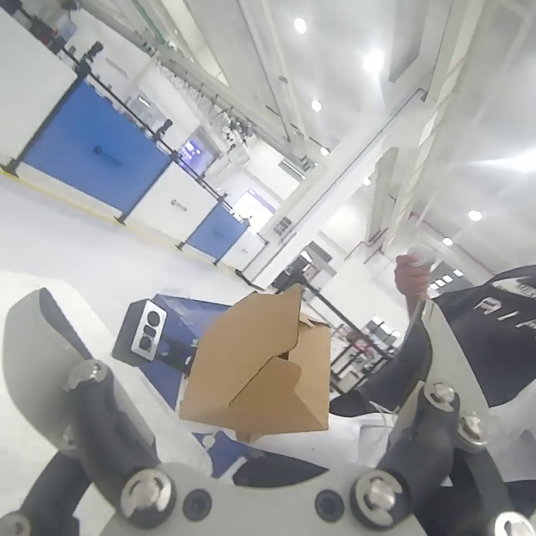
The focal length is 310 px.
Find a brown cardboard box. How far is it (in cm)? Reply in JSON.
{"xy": [260, 372], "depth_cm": 19.1}
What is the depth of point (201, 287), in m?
4.493
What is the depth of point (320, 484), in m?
0.065
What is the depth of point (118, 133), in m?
3.217
